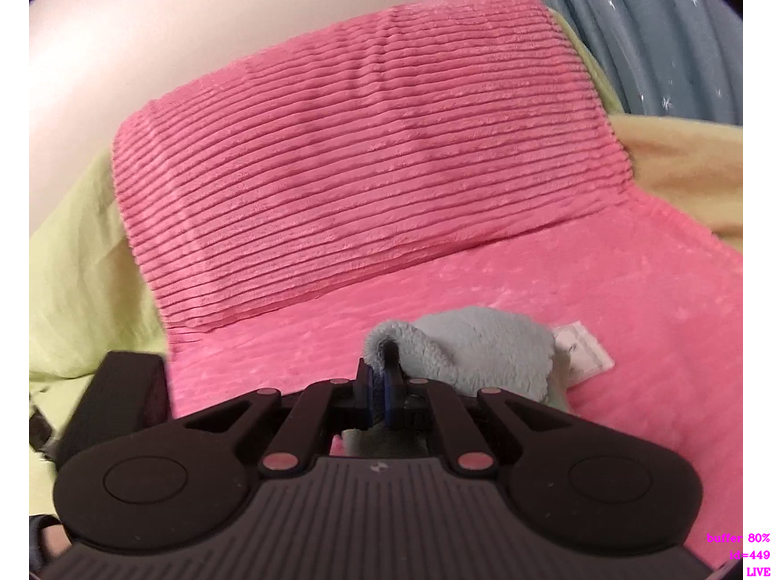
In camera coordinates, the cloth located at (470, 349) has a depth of 13.1 cm.
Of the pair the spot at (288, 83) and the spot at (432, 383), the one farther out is the spot at (288, 83).
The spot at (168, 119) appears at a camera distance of 39.9 cm.
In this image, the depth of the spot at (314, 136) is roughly 42.0 cm.
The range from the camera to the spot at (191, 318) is 48.7 cm.
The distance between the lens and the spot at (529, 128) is 43.3 cm.
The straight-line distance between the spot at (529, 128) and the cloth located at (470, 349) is 45.2 cm.
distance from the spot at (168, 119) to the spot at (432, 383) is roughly 56.9 cm
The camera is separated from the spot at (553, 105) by 42.1 cm.
